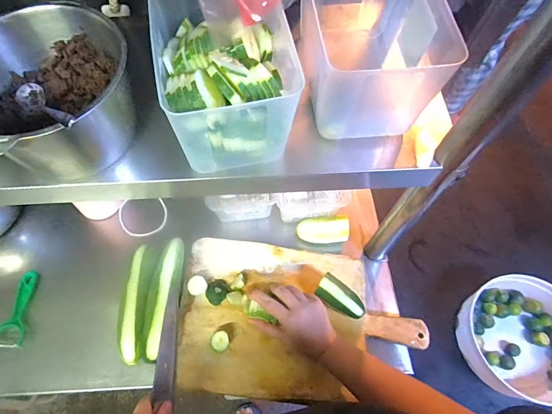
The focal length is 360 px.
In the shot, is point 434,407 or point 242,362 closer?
point 434,407

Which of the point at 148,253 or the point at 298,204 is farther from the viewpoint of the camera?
the point at 298,204

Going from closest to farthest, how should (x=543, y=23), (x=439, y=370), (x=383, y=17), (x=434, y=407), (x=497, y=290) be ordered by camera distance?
(x=543, y=23) < (x=434, y=407) < (x=383, y=17) < (x=439, y=370) < (x=497, y=290)

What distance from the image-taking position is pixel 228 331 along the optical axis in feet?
1.929

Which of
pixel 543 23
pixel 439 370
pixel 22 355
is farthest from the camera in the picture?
pixel 439 370

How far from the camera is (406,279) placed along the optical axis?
2.457 ft

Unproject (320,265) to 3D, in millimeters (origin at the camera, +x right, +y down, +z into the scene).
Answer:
(76, 105, 659)

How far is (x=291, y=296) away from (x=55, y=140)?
370 mm

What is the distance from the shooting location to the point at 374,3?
1.605 feet

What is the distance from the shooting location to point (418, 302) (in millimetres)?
732

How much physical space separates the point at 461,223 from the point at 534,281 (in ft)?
0.593

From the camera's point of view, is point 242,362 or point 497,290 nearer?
point 242,362

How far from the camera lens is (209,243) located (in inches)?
25.80

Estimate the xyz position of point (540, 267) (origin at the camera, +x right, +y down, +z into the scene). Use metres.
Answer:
(0.551, 0.128, 0.817)

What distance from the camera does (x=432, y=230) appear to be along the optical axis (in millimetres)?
852

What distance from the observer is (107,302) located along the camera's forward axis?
2.176 ft

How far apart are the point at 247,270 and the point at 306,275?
4.13 inches

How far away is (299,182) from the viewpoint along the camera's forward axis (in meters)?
0.481

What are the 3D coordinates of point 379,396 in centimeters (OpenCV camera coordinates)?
(12.9, 24.2, 47.1)

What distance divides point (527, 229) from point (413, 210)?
1.533 ft

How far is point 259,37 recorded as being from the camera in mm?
396

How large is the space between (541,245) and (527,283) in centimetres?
15.2

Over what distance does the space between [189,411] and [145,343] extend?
0.810 m
